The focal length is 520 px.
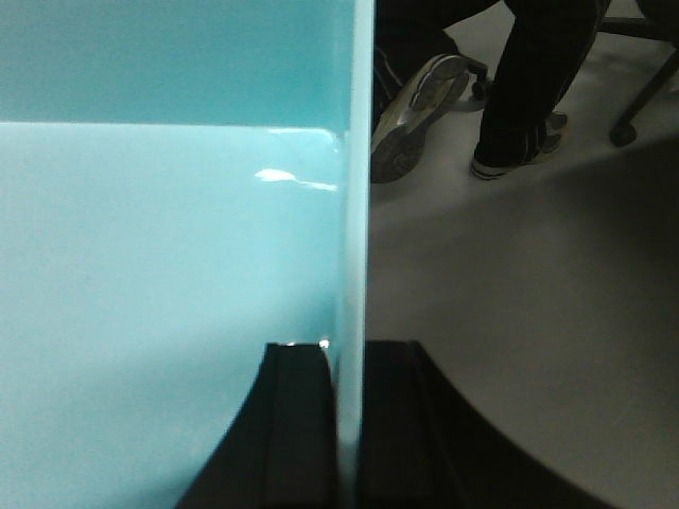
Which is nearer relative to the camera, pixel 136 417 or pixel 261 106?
pixel 136 417

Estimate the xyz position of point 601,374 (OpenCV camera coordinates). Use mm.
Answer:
(546, 285, 1114)

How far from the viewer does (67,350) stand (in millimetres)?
213

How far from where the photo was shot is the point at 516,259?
1.265 m

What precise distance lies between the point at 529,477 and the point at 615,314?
1.257m

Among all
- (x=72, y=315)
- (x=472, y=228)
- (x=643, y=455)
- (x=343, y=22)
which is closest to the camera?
(x=343, y=22)

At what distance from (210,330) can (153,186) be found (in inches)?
2.58

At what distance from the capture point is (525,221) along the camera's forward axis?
1.322 meters

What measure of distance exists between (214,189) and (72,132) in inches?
2.63

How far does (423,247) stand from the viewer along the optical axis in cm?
129.6

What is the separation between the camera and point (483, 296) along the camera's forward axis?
121.7 cm

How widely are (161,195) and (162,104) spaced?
0.133 feet

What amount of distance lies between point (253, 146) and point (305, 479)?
183mm

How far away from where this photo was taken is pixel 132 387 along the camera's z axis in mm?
208

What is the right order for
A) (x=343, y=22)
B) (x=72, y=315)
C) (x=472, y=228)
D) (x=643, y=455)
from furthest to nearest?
1. (x=472, y=228)
2. (x=643, y=455)
3. (x=72, y=315)
4. (x=343, y=22)

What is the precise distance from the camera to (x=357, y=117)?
0.406 ft

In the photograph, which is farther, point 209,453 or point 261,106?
point 261,106

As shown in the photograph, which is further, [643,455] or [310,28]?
[643,455]

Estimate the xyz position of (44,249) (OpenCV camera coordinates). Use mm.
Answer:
(-119, 5, 216)

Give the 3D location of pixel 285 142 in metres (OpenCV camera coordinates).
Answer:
(-0.024, -0.043, 0.238)

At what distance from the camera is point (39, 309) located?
215 millimetres

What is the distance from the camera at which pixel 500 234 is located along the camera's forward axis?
51.42 inches

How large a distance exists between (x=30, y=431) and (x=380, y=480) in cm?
18.3
